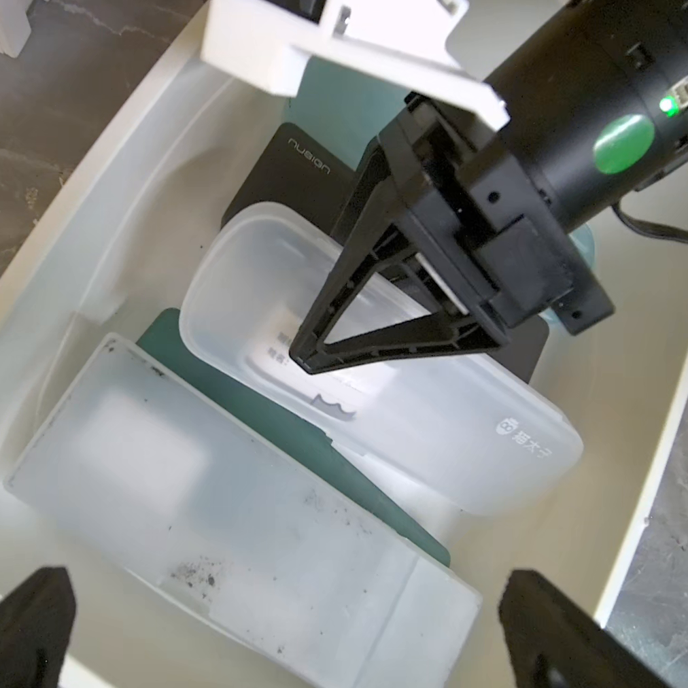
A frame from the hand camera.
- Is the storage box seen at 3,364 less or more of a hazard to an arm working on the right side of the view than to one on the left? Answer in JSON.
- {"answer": "less"}
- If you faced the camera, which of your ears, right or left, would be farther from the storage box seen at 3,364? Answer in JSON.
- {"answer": "left"}
